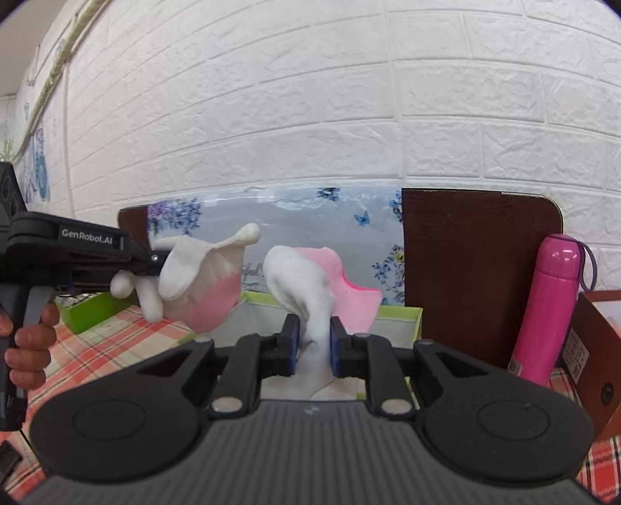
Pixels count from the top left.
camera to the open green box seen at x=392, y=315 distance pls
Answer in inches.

14.3 inches

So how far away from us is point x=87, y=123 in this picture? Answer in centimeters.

59.3 centimeters

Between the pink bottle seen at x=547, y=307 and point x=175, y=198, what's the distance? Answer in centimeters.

60.3 centimeters

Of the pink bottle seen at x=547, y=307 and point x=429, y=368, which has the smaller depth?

point x=429, y=368

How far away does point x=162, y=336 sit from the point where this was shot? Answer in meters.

0.507 meters

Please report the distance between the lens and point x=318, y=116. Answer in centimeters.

35.9 centimeters

